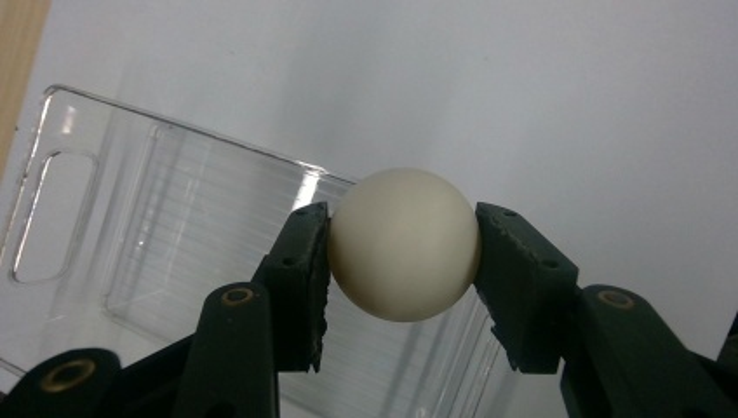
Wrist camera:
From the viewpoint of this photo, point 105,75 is 29.6 centimeters away.
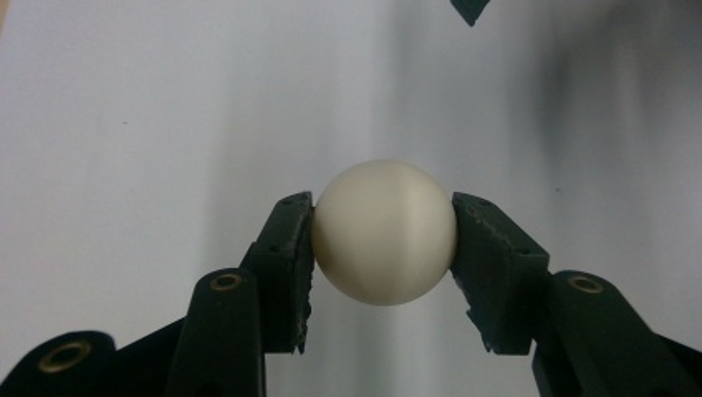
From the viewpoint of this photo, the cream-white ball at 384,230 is 7.5 centimeters away.
